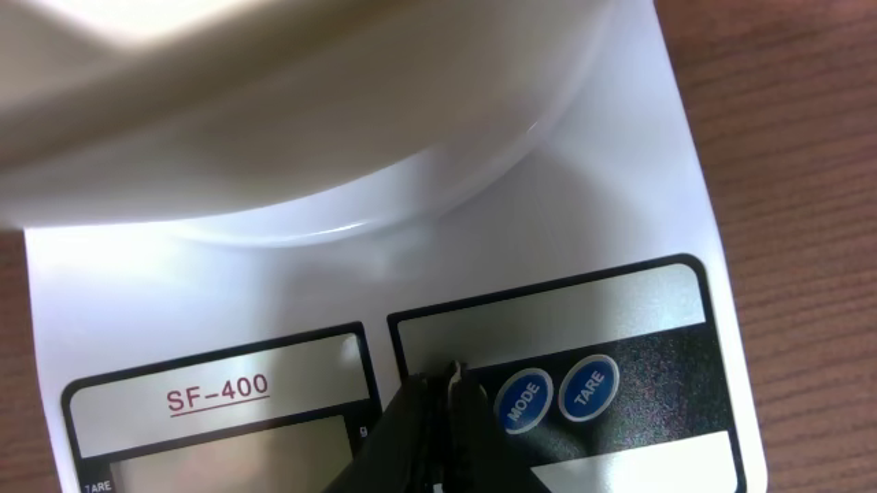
What's the blue TARE button at x=589, y=388's width (millimetres)? A rough figure will do. Format: JSON
=> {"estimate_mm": 11}
How long is the blue TARE button at x=589, y=388 please (millimetres)? A rough figure will do. Format: JSON
=> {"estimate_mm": 16}
